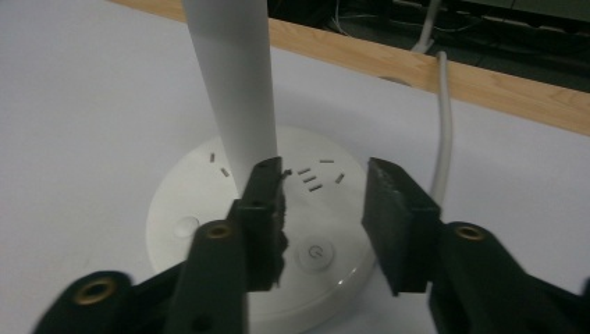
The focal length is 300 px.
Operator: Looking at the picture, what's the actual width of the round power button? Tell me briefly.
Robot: Around 0.6 inches, I'd say.
